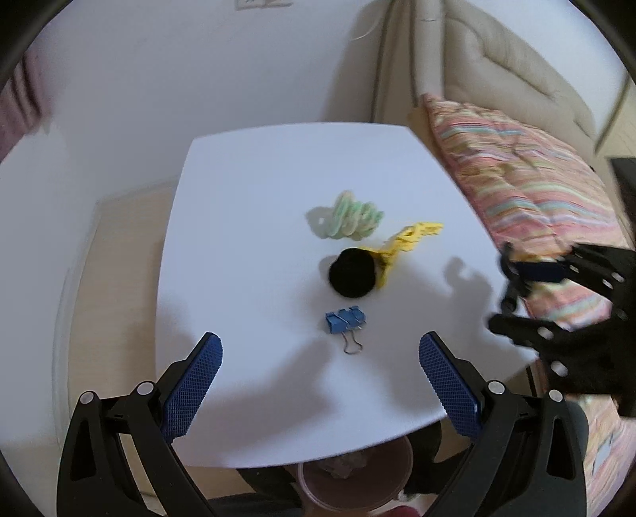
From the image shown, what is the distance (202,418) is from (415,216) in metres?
0.262

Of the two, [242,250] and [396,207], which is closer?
[242,250]

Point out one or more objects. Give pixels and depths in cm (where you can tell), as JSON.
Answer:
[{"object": "yellow clip", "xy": [406, 243], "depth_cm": 20.6}, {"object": "black ring", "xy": [352, 272]}, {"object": "green coil", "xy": [349, 219], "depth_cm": 19.4}, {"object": "blue clip", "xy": [345, 317], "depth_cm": 17.0}, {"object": "bin", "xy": [353, 482]}]

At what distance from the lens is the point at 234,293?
0.180 meters

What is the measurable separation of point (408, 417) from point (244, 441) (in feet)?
0.373

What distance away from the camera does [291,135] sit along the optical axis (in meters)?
0.299

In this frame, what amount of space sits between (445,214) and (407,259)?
0.089 meters

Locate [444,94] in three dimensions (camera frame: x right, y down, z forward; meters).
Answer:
(0.356, -0.503, 0.504)

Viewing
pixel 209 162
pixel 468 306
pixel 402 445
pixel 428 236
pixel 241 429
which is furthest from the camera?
pixel 402 445

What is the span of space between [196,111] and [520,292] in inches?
38.38

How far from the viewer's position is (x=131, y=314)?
0.623 metres

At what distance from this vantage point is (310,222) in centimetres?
22.1

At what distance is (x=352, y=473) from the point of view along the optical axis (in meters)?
0.432

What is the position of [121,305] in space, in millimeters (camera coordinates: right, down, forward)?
(-694, 126, 633)

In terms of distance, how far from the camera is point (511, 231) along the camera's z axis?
0.373m

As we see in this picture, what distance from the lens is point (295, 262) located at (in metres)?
0.198

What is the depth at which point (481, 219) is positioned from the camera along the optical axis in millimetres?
425

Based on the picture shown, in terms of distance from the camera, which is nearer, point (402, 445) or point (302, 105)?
point (402, 445)
